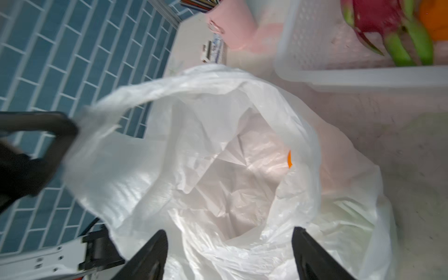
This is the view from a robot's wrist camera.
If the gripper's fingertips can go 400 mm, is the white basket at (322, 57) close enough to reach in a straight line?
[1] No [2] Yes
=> [2]
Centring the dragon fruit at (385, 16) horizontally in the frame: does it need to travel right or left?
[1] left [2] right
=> [1]
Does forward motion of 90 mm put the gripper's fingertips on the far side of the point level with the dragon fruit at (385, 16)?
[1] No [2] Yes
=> [1]
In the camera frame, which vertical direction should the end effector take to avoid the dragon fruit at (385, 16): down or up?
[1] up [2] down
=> [2]
